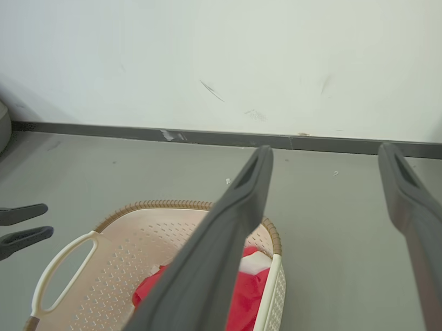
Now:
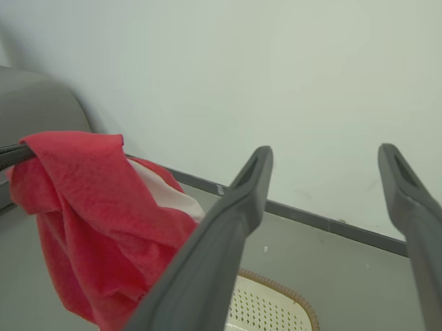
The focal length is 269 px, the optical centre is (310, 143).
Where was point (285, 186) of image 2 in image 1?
[235, 111]
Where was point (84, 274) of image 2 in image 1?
out of view
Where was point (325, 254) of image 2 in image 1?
[293, 171]
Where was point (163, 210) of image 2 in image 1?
out of view
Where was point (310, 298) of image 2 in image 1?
[284, 216]
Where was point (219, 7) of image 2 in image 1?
out of view
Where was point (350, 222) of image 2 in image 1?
[312, 133]
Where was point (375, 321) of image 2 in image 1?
[352, 221]
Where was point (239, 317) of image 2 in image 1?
hidden
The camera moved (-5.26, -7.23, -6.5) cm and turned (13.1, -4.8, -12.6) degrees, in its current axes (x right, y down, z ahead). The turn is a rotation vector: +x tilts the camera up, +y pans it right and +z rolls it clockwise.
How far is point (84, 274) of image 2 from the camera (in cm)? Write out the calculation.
In image 1: out of view, so can't triangulate
Estimated depth: about 19.5 cm
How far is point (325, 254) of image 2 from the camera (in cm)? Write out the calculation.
In image 1: (293, 171)
Lens distortion: small
Without the rotation = (293, 171) rotated by (-13.1, 4.8, 12.6) degrees = (302, 233)
Shift in x = 302 - 325 = -23 px
Pixels from centre = 302 - 310 = -8 px
Depth = (focal length * move right - pixels from centre * move ahead) / shift = (269 * (-5.26) - (-8) * (-6.5)) / (-23) = (-1414.94 - 52) / (-23) = -1466.94 / (-23) = 63.8 cm
